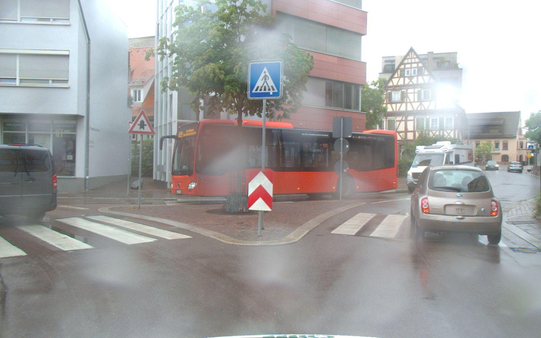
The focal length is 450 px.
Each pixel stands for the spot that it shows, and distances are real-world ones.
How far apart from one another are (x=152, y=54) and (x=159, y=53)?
0.18 m

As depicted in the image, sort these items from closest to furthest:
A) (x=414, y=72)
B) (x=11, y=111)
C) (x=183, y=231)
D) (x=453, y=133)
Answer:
(x=183, y=231), (x=11, y=111), (x=453, y=133), (x=414, y=72)

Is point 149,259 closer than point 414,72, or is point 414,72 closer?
point 149,259

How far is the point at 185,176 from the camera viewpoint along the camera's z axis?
55.7ft

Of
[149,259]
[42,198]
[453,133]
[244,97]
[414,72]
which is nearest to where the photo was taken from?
[149,259]

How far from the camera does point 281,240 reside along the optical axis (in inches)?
350

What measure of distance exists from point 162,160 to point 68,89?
6.87m

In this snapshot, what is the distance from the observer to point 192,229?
10.1 metres

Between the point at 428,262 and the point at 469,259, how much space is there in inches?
51.7

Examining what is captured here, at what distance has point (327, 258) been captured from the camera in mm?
7278

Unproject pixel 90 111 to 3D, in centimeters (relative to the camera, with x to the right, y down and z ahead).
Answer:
(-888, -253, 2184)

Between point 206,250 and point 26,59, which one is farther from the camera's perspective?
point 26,59

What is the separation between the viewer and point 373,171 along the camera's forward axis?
20797 mm

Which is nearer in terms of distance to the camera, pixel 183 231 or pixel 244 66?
pixel 183 231

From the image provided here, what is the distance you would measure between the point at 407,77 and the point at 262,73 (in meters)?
43.2

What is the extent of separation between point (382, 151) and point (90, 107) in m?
14.2

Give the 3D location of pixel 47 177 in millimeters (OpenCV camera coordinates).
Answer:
(-5333, 257, 10653)

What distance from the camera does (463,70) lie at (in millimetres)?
72809

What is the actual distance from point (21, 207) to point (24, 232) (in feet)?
2.17

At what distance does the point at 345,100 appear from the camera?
29185mm

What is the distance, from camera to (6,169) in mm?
10144

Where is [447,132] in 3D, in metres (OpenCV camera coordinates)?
(18.17, -3.39, 47.86)

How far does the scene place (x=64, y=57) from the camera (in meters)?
20.8
